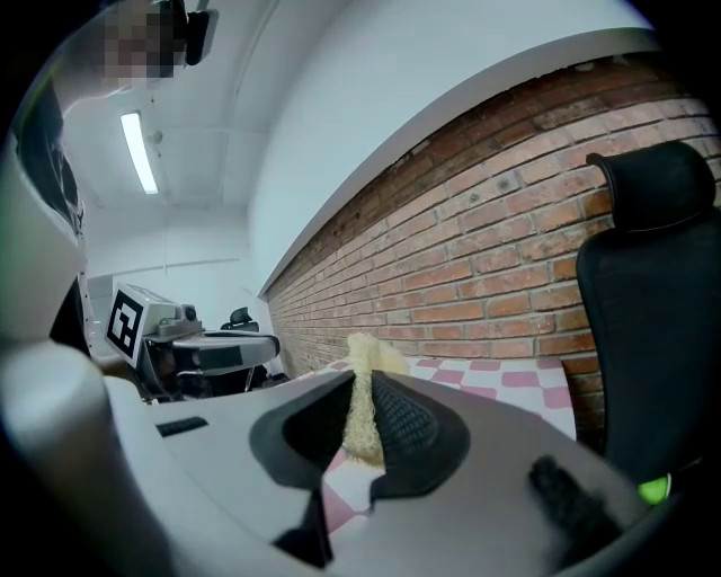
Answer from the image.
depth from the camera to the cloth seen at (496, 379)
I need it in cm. 31.1cm
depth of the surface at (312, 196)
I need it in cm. 72.7cm
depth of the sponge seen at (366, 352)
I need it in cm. 11.8cm
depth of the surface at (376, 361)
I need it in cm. 11.9cm
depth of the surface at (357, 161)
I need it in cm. 48.2cm
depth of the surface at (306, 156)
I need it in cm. 73.9cm
